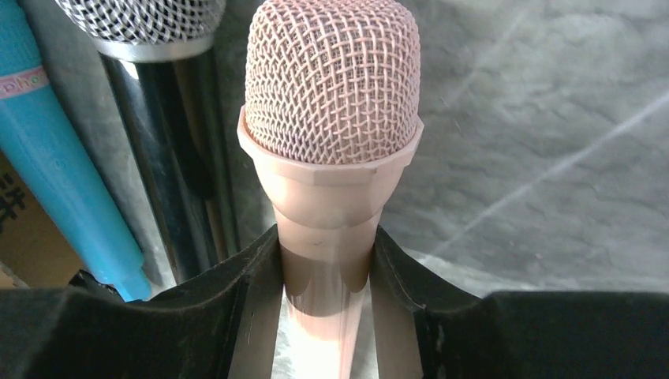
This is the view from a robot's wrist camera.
fingertips → the dark microphone at pixel (x=151, y=35): 95 mm.
the cardboard box at pixel (x=38, y=256) sideways distance from gripper: 198 mm to the left.
approach-axis distance from the gripper tips to the cardboard box at pixel (x=38, y=256): 29 mm.
